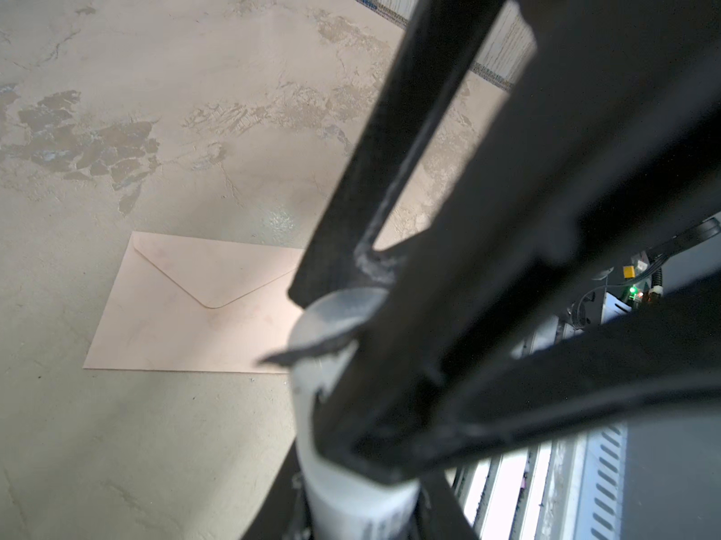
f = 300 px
Question: What distance separates the spot at pixel (267, 38) from the camera (m)? Leave out the unit.
Answer: 0.446

Question: What distance separates the spot at pixel (147, 212) from the camera (m)? Leave out the unit.
Answer: 0.290

Question: What distance separates the tabletop located at (87, 444) from the camera (m)? Leave out the unit.
Answer: 0.211

Question: What distance separates the white stick located at (353, 500) from the camera (m)? Leave out the unit.
Answer: 0.056

Question: What distance separates the spot at pixel (112, 71) from the camera (m)? Leave out the unit.
Answer: 0.356

Question: What distance separates the spot at pixel (66, 442) from the camera (m)? Leave out the unit.
Answer: 0.209

Question: What's the depth to the spot at pixel (257, 147) (m)? Leave out the unit.
Answer: 0.353

